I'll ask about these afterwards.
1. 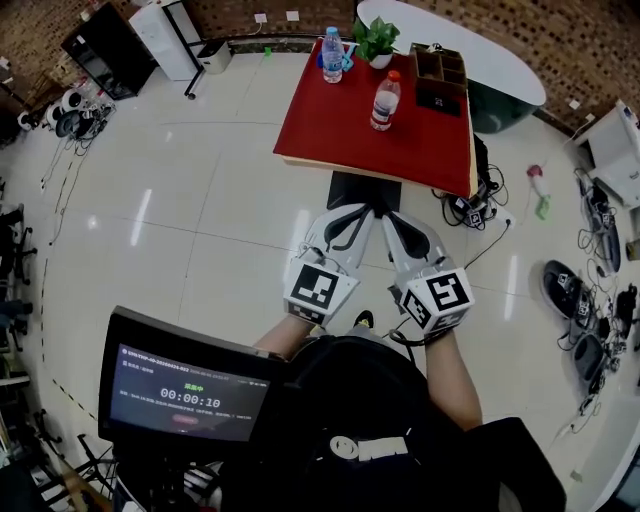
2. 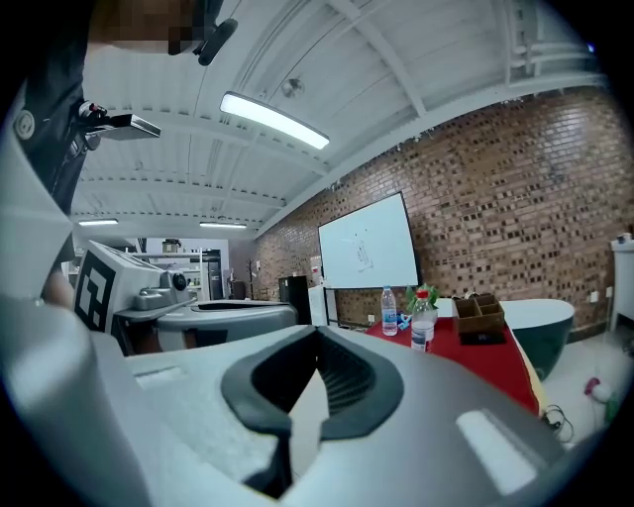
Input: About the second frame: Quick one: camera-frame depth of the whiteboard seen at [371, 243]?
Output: roughly 5.1 ft
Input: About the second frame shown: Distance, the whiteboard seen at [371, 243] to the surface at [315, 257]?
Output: roughly 3.4 ft
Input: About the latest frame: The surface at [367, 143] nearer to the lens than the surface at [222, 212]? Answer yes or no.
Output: yes
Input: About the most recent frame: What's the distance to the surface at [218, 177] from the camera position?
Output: roughly 7.7 ft
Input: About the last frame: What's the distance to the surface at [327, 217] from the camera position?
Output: roughly 8.2 ft
